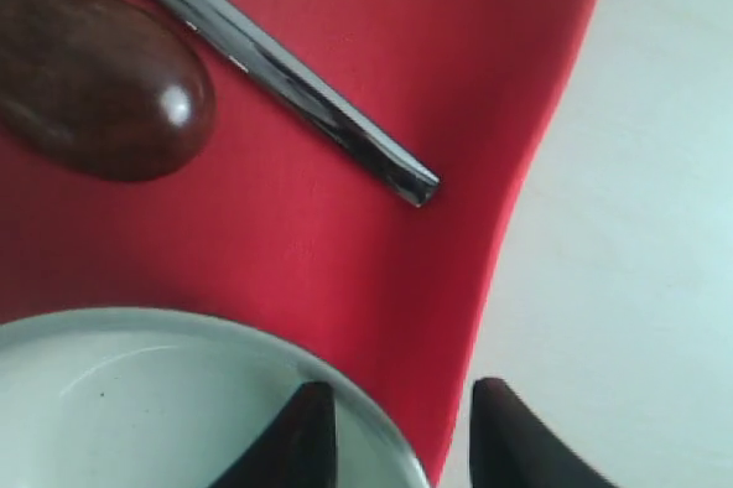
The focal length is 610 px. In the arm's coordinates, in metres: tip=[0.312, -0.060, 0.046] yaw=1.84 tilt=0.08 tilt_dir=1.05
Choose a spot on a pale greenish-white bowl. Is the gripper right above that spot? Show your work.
Pale greenish-white bowl: pixel (149, 453)
Where the gripper would land: (386, 299)
Error right in the image ≈ -0.064 m
Error up in the image ≈ -0.038 m
Image right, in the arm's axes = (cos(yaw), sin(yaw)) = (cos(1.84), sin(1.84)) = (-0.266, 0.964)
Image up, in the arm's axes = (-sin(yaw), cos(yaw)) = (-0.964, -0.266)
Move = error right * image right + error up * image up = -0.064 * (-0.266, 0.964) + (-0.038) * (-0.964, -0.266) = (0.054, -0.052) m
Goal = tip + move = (0.312, -0.060) + (0.054, -0.052) = (0.366, -0.112) m
Distance to move = sqrt(0.054^2 + (-0.052)^2) = 0.075 m
Lined up (within 0.02 m)? 0.075 >= 0.02, so no
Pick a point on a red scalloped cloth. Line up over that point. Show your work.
Red scalloped cloth: pixel (310, 257)
Where the gripper would land: (386, 299)
Error right in the image ≈ -0.021 m
Error up in the image ≈ 0.012 m
Image right, in the arm's axes = (cos(yaw), sin(yaw)) = (cos(1.84), sin(1.84)) = (-0.266, 0.964)
Image up, in the arm's axes = (-sin(yaw), cos(yaw)) = (-0.964, -0.266)
Move = error right * image right + error up * image up = -0.021 * (-0.266, 0.964) + 0.012 * (-0.964, -0.266) = (-0.006, -0.023) m
Goal = tip + move = (0.312, -0.060) + (-0.006, -0.023) = (0.306, -0.083) m
Distance to move = sqrt((-0.006)^2 + (-0.023)^2) = 0.024 m
Lined up before the move (within 0.02 m)? 0.024 >= 0.02, so no
